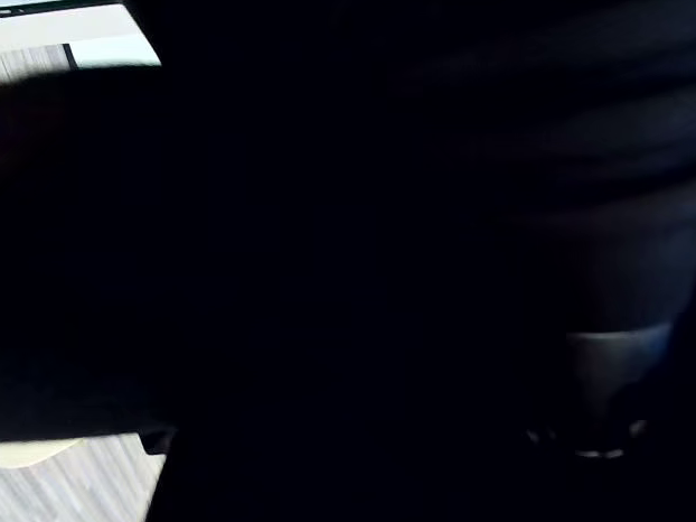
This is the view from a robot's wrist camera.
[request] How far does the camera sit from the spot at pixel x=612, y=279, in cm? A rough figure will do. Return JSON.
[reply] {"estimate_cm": 6}
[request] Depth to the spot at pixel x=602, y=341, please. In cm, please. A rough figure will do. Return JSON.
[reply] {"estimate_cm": 6}
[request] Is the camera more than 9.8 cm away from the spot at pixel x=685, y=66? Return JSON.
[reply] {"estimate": false}
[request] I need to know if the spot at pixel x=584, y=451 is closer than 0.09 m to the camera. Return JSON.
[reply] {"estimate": true}
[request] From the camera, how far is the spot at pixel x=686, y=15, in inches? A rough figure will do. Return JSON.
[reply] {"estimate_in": 2}
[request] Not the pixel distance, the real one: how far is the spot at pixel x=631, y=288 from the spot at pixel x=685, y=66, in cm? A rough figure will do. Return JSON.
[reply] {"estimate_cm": 4}
